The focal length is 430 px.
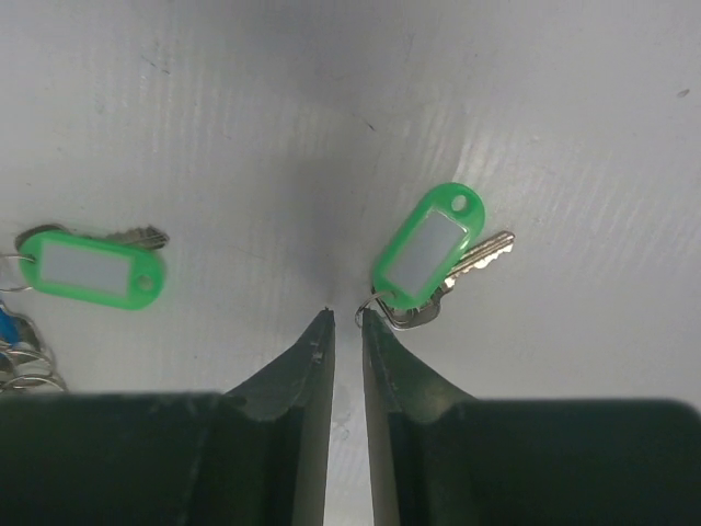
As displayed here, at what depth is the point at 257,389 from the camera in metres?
0.08

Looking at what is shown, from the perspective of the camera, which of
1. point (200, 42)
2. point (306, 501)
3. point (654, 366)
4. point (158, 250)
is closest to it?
point (306, 501)

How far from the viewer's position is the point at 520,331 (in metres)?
0.17

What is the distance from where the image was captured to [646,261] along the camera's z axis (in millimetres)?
157

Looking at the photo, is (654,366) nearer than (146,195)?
No

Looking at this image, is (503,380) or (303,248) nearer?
(303,248)

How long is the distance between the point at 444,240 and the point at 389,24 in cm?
7.1

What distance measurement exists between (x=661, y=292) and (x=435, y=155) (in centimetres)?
10.3

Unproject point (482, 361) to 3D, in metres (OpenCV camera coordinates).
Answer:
(0.052, 0.037, 0.171)

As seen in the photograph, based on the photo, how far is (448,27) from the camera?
0.424 ft

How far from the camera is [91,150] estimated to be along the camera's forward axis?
13.9 centimetres

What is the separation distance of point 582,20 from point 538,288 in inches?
3.50

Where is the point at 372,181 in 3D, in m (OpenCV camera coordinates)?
(0.007, -0.030, 0.145)

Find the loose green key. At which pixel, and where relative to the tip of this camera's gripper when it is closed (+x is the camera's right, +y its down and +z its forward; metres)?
[429, 253], offset (0.029, -0.023, 0.004)

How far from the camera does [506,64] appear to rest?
13.3 centimetres

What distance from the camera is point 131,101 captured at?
13.4 cm

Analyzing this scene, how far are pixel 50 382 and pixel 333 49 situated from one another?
165mm

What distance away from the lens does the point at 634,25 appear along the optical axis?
0.426ft

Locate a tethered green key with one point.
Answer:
(94, 272)
